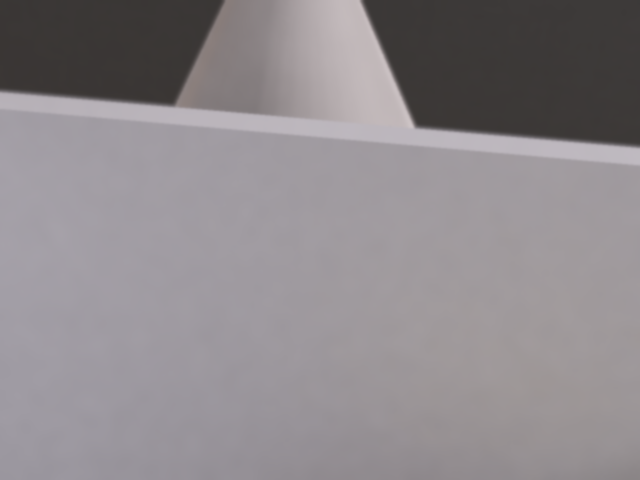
In camera coordinates, point <107, 277> has a depth of 40 cm.
In the real scene, point <522, 438> and point <215, 225> are separated by 11 cm, point to point.
Measured in 3D, the distance from point <562, 142> to point <107, 277> is 13 cm.
In this image, the depth of point <525, 307> is roughly 38 cm.
From point <321, 65> to point <81, 292> it is 9 cm.
